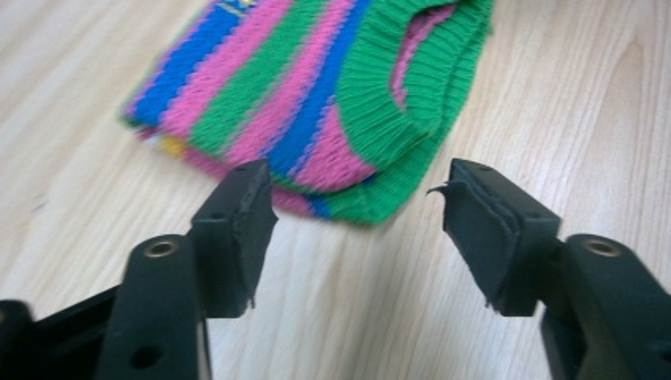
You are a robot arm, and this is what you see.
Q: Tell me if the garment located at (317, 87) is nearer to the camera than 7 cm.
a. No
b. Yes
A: a
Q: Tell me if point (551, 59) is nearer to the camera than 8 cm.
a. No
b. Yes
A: a
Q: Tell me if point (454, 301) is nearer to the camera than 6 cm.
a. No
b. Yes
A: a
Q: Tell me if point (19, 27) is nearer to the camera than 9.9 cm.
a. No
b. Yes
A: a
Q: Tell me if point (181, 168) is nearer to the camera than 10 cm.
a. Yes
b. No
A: b
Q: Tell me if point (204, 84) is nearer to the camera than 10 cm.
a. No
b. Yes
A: a
